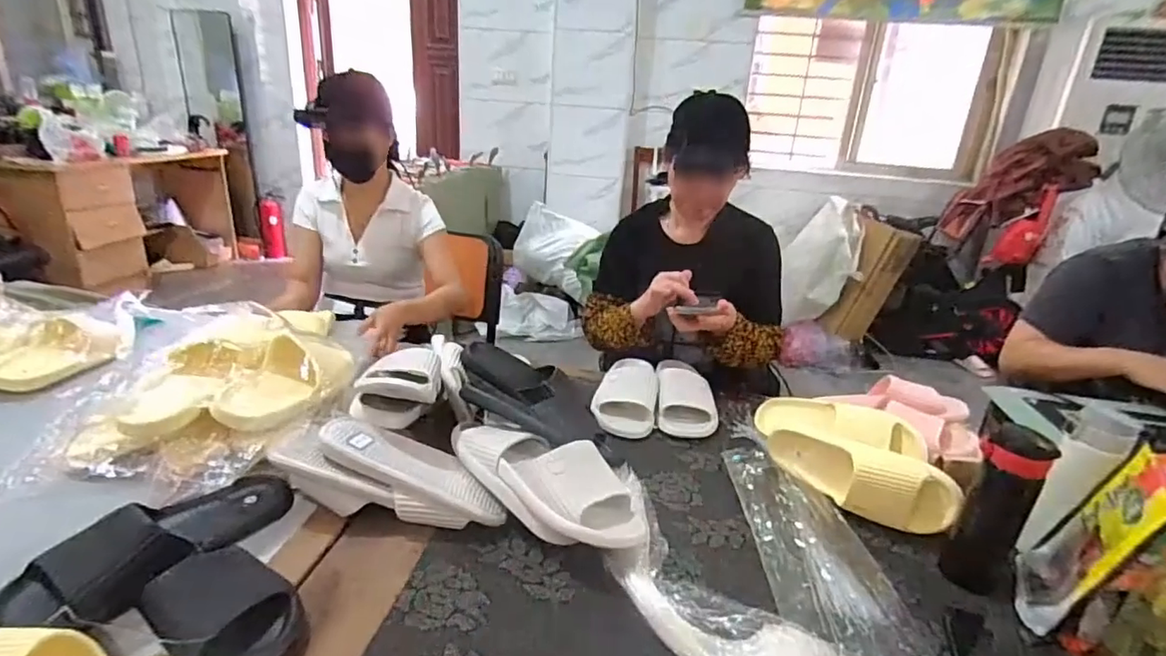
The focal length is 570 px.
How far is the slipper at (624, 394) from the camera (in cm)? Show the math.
Opposite edges: (625, 359), (625, 438)
True size across the view ≈ 14.7 cm
Size in the image = 438 − 359 = 79 px
Distance = focal length × true size ÷ size in the image = 570 × 14.7 ÷ 79 = 106.1 cm
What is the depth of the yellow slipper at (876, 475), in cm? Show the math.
Opposite edges: (766, 449), (960, 509)
True size across the view ≈ 29.6 cm
Size in the image = √((960 − 766)² + (509 − 449)²) = 203 px
Distance = focal length × true size ÷ size in the image = 570 × 29.6 ÷ 203 = 83.1 cm
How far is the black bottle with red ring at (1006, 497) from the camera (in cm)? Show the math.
Opposite edges: (1030, 429), (954, 583)
True size across the view ≈ 20.8 cm
Size in the image = √((1030 − 954)² + (583 − 429)²) = 172 px
Distance = focal length × true size ÷ size in the image = 570 × 20.8 ÷ 172 = 68.9 cm
